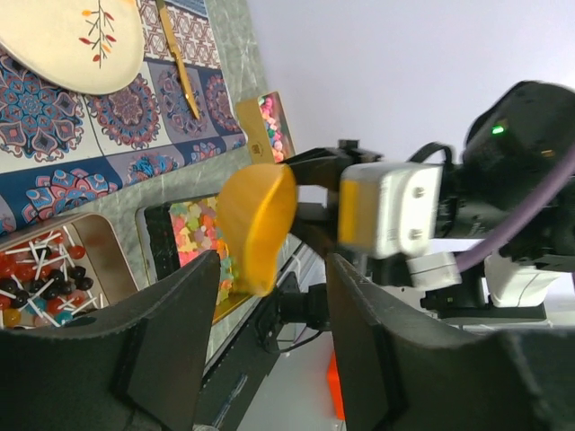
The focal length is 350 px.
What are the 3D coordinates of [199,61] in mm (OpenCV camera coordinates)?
(-146, -261, 584)

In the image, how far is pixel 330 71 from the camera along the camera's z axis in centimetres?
80.2

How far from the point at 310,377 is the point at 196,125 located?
0.658 meters

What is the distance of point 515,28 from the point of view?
2.146 ft

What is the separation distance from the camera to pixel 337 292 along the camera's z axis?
0.113 meters

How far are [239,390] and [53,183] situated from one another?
428 millimetres

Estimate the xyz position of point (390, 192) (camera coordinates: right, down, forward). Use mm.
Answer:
(45, -11, 154)

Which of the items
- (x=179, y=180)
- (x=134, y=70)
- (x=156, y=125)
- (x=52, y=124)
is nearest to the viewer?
(x=52, y=124)

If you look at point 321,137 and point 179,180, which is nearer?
point 179,180

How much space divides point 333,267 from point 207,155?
463 mm

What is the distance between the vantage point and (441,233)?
25.0 centimetres

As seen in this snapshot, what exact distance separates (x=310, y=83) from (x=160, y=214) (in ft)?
1.823

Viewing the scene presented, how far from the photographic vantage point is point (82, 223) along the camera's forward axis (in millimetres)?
347

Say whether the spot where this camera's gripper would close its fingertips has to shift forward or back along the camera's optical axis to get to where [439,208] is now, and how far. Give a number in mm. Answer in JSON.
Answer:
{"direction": "forward", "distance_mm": 88}

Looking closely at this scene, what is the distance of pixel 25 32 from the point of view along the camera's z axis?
0.331m

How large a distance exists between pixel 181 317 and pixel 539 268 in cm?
27.1

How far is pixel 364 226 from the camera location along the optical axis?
0.163 m

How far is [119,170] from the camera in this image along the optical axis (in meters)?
0.404

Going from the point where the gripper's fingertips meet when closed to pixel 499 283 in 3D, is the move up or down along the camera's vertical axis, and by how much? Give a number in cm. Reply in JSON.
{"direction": "down", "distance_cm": 5.7}

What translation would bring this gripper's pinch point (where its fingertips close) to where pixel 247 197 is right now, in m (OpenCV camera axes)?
(-0.016, -0.029, 0.049)

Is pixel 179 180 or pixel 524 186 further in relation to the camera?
pixel 179 180

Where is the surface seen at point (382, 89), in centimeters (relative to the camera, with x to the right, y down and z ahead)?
(21.3, -28.6, 77.8)

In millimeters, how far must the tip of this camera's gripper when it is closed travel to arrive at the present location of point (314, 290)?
556

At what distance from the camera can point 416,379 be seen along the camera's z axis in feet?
0.170

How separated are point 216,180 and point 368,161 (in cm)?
41.5

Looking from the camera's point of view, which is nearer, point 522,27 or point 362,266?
point 362,266

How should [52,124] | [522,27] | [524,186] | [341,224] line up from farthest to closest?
[522,27] → [52,124] → [524,186] → [341,224]
